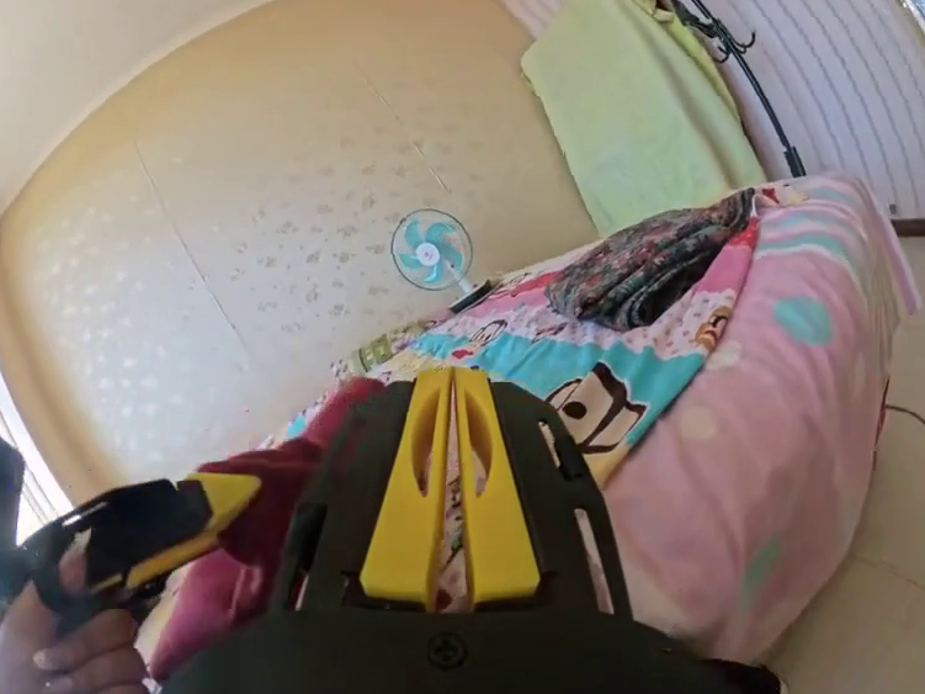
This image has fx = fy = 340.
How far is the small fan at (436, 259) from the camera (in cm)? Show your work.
True size ~ 36.5 cm
Edge pixels: (404, 276), (471, 243)
Apparent size = sqrt((471 - 404)**2 + (276 - 243)**2) = 75 px
Distance = focal length * true size / apparent size = 340 * 36.5 / 75 = 165.5 cm
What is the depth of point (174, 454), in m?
1.616
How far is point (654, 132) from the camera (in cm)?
130.9
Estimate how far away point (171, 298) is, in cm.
152.0
